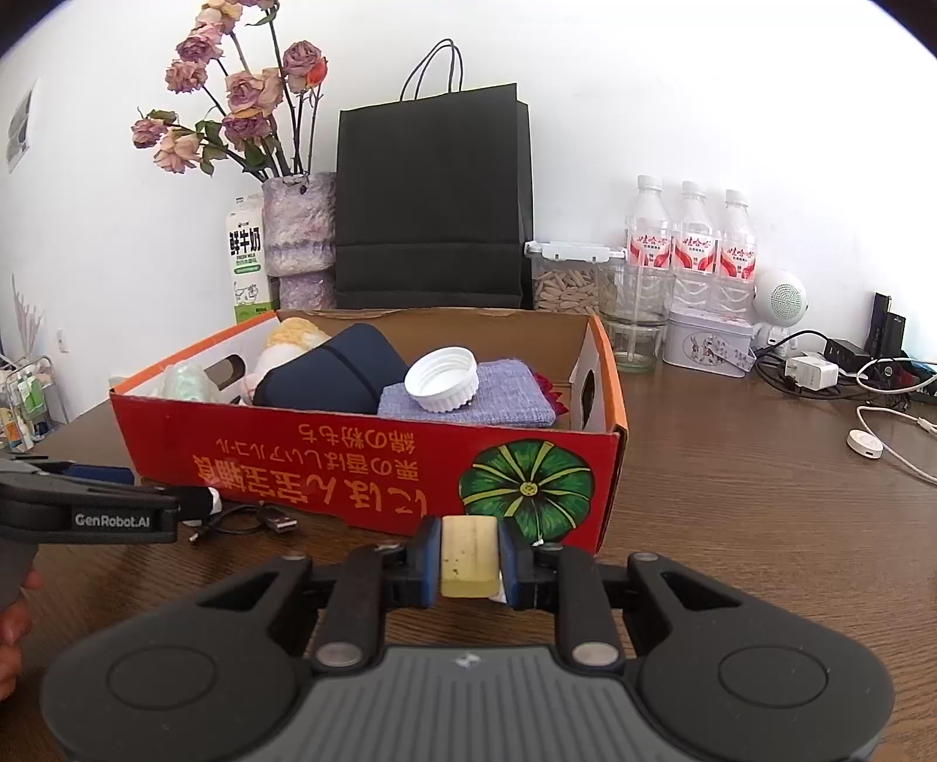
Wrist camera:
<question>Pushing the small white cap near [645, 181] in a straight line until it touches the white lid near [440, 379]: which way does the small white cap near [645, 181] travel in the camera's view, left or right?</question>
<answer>left</answer>
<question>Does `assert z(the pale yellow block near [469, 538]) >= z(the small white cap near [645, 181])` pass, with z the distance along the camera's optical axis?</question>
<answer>no</answer>
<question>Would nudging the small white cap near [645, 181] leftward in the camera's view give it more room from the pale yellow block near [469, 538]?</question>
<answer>no</answer>
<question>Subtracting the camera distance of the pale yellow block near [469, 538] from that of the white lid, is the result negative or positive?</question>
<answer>positive</answer>
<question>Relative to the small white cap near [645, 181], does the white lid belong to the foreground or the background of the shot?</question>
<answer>the foreground</answer>
